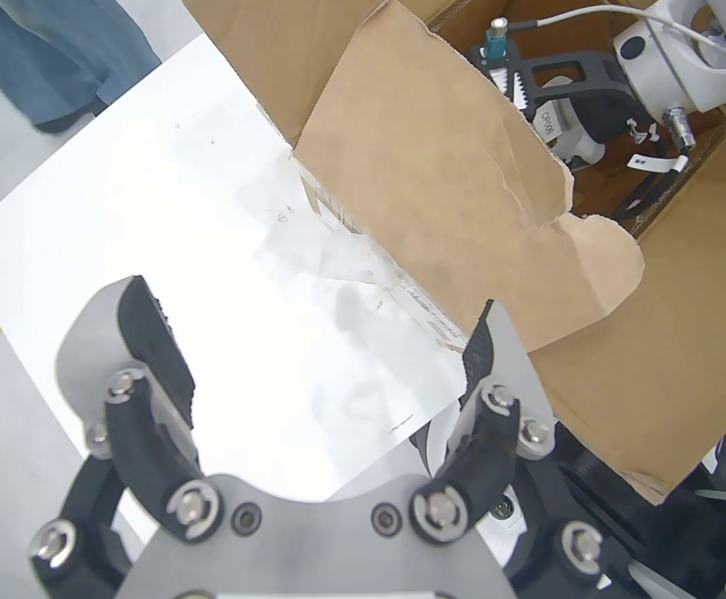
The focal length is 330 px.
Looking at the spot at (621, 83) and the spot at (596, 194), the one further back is the spot at (596, 194).
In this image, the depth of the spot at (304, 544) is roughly 5.6 centimetres.
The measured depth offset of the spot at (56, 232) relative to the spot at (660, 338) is 15.3 centimetres.
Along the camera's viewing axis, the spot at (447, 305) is 25.9 centimetres out.
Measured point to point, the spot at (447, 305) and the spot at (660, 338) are 14.2 centimetres apart.
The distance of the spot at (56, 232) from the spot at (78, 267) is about 6.1 centimetres.
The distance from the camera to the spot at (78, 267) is 39.2 centimetres.
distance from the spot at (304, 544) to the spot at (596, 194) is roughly 48.1 centimetres
